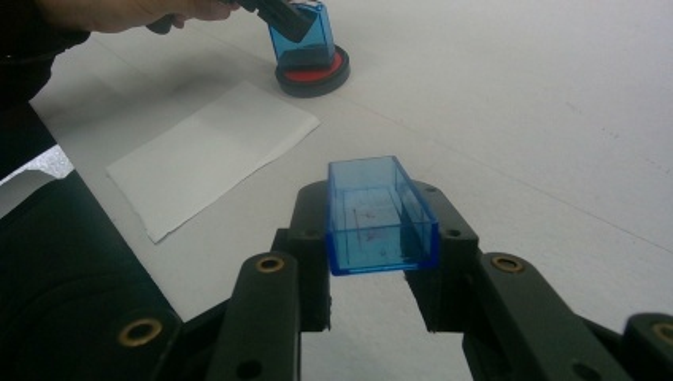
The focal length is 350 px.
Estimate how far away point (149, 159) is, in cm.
28.9
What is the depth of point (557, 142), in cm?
23.4
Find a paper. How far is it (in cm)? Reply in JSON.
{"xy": [183, 170], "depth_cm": 27.4}
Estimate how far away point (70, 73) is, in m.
0.403
